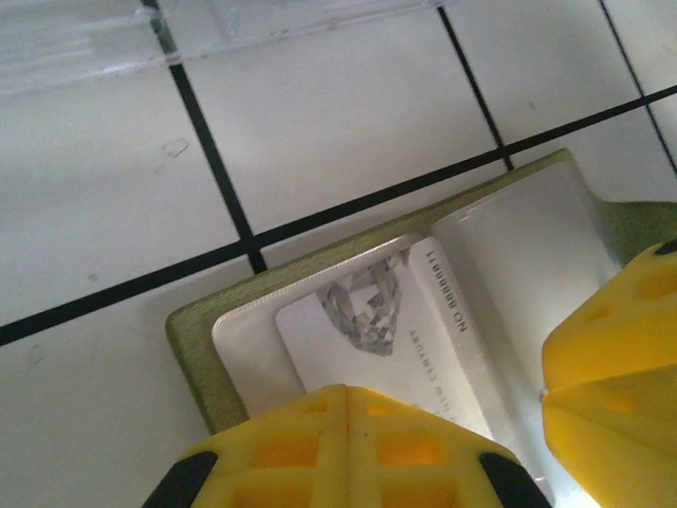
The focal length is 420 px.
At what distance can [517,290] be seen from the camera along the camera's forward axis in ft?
0.427

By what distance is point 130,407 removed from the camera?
0.303 ft

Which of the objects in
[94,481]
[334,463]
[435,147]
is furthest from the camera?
[435,147]

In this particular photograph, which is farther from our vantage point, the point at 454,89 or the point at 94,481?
the point at 454,89

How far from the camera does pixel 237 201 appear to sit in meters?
0.110

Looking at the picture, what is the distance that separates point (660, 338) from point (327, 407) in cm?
6.3

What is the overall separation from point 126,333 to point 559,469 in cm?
12.5

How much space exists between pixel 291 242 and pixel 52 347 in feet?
0.195

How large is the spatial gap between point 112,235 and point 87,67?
4.2 centimetres

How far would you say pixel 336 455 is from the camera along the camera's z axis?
63 mm

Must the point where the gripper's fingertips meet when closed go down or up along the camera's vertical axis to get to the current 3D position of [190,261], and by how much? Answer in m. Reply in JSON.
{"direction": "up", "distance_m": 0.033}

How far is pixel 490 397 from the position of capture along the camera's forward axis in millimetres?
118

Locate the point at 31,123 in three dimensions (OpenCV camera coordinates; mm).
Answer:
(-70, -30, 95)

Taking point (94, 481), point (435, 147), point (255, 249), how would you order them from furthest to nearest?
point (435, 147) → point (255, 249) → point (94, 481)

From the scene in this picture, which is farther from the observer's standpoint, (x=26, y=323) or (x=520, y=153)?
(x=520, y=153)

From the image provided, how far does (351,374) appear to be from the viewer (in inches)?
4.12

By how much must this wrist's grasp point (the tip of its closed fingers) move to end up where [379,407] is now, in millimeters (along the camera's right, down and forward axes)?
(7, -5, -13)

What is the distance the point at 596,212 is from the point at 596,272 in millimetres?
26

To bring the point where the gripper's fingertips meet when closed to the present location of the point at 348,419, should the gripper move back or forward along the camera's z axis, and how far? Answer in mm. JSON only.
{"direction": "back", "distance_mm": 19}

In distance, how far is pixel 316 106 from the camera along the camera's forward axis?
12.5 centimetres

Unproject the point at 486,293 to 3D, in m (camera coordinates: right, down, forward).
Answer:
(0.045, 0.011, 0.125)

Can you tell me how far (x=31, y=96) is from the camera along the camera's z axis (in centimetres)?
9.5

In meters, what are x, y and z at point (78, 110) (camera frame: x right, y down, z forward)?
(-0.062, -0.035, 0.099)

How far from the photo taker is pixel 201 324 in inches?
3.93

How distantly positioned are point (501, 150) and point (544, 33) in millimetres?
65

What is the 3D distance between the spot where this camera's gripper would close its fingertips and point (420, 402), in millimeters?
26

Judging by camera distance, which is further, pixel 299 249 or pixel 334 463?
pixel 299 249
